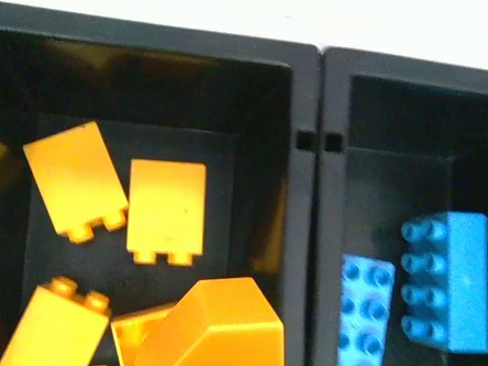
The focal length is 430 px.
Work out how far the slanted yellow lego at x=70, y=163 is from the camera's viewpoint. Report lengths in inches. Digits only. 7.0
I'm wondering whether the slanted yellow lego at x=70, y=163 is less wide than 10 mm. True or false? False.
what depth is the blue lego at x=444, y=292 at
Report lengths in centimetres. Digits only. 19.7
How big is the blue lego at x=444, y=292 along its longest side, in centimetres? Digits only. 6.3
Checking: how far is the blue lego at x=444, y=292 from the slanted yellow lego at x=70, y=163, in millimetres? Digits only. 176
